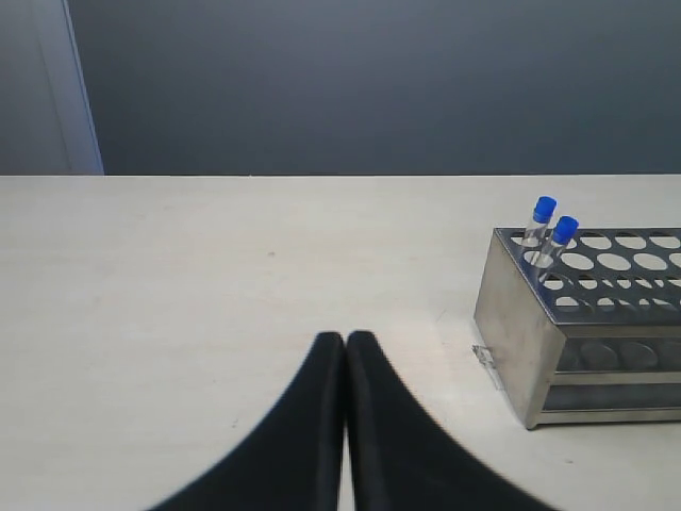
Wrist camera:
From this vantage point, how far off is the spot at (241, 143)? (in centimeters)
98.6 centimeters
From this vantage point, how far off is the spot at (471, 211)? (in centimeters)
66.5 centimeters
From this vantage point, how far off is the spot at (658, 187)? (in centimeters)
75.6 centimeters
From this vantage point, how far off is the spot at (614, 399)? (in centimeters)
36.1 centimeters
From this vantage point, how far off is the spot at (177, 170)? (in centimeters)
100.0 centimeters
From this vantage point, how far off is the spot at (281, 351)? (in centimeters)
41.7 centimeters
